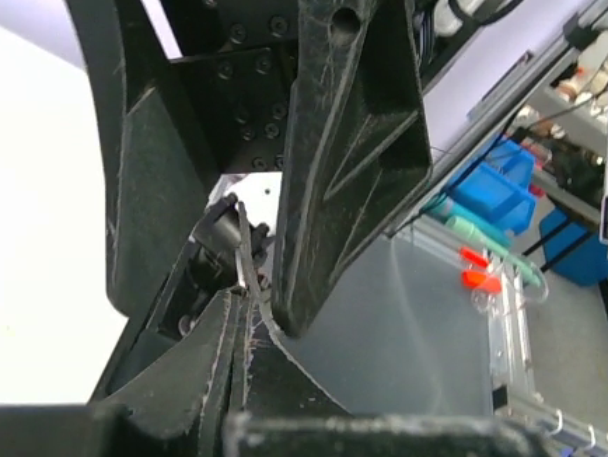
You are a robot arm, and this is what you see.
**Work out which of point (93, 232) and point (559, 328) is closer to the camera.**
point (93, 232)

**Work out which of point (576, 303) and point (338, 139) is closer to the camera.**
point (338, 139)

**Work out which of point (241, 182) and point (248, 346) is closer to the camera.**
point (248, 346)

